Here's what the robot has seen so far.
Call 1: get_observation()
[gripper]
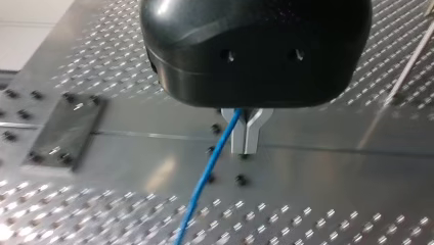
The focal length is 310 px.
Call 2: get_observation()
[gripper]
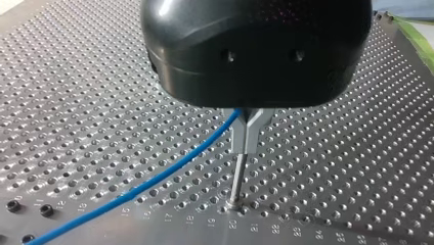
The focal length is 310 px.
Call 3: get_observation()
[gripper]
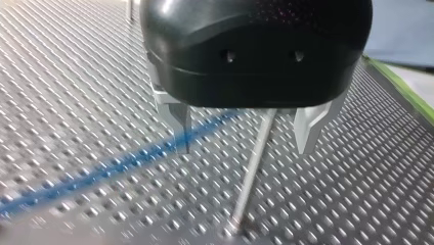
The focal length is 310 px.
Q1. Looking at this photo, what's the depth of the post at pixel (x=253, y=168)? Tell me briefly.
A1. Somewhere near 21.6 centimeters.

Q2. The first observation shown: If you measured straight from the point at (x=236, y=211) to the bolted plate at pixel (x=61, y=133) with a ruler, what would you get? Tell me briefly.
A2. Looks like 19.7 centimeters.

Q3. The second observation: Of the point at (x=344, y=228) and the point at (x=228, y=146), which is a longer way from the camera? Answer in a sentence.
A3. It's the point at (x=228, y=146).

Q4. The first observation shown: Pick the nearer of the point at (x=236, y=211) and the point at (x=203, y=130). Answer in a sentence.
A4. The point at (x=236, y=211) is the nearer one.

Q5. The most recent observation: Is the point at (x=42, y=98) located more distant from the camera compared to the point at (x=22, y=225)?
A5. yes

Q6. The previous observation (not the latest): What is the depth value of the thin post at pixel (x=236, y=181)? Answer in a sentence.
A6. The thin post at pixel (x=236, y=181) sits about 28.3 centimeters away.

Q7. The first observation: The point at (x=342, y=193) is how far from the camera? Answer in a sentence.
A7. The depth is 28.5 centimeters.

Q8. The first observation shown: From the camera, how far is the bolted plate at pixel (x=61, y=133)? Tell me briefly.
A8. Maybe 32.2 centimeters.

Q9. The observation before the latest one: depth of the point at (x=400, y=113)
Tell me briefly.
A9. About 45.3 centimeters.

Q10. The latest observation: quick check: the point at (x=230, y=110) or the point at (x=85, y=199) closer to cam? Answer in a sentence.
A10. I'd say the point at (x=85, y=199).

